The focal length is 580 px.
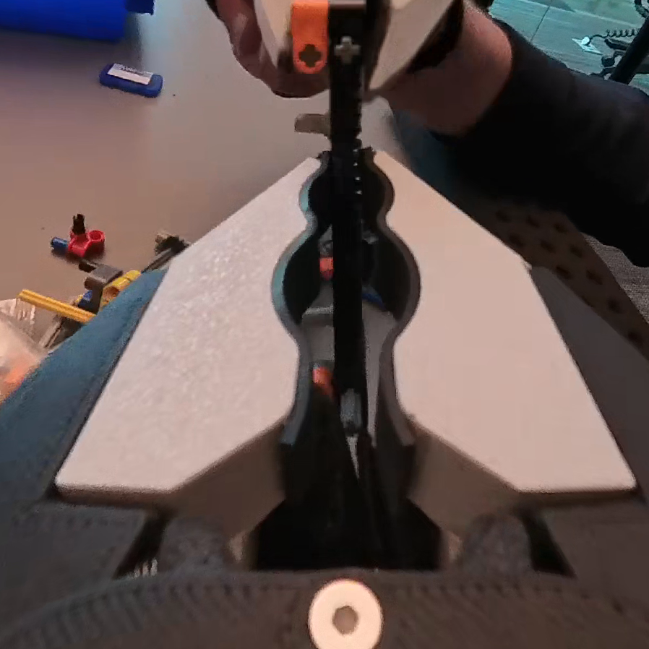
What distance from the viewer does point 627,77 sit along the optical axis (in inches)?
24.90

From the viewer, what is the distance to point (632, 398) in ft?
0.244

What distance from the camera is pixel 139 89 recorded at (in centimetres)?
35.7

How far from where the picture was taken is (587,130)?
1.060 feet

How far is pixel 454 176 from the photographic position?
0.344 meters

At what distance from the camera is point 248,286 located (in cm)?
9.2

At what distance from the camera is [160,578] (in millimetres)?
59

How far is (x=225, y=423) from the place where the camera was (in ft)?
0.243
